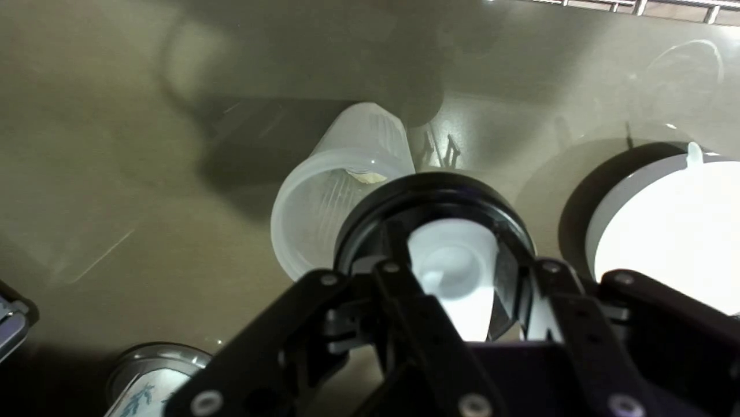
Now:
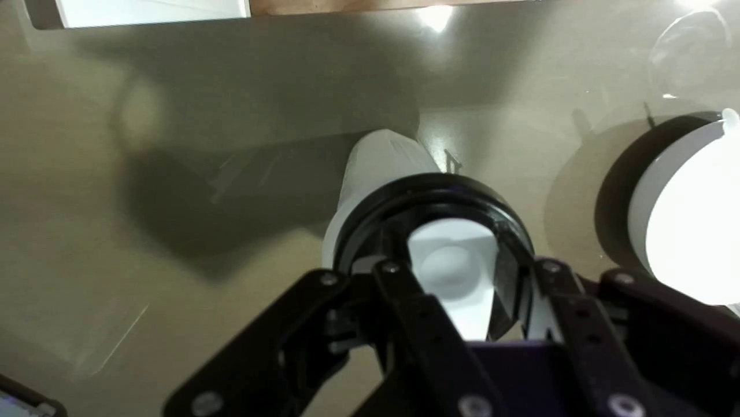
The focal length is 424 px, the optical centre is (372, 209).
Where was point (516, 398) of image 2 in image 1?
on the gripper
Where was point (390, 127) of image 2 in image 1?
[378, 102]
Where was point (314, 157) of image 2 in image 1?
[303, 117]
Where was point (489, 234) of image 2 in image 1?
moved
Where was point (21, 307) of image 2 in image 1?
[8, 208]
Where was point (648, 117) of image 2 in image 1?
[628, 137]
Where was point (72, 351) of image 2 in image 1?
[51, 258]
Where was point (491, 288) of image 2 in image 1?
moved
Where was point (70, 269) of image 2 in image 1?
[58, 181]
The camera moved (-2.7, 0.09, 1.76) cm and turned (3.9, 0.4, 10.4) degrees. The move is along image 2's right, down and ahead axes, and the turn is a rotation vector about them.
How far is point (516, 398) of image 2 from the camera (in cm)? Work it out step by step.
In image 1: it moves with the camera, so can't triangulate
Depth by eye ≈ 8.1 cm
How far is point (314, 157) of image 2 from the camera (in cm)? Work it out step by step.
In image 1: (303, 117)
Lens distortion: small
With the camera's turn undone = (303, 117) rotated by (-3.9, -0.4, -10.4) degrees = (288, 161)
Parallax in x = 288 - 314 = -26 px
Pixels from centre = 288 - 372 = -84 px
Depth = (focal length · move right - pixels from centre · move ahead) / parallax = (424 · (-2.7) - (-84) · 1.76) / (-26) = (-1144.8 - (-147.84)) / (-26) = -996.96 / (-26) = 38.3 cm
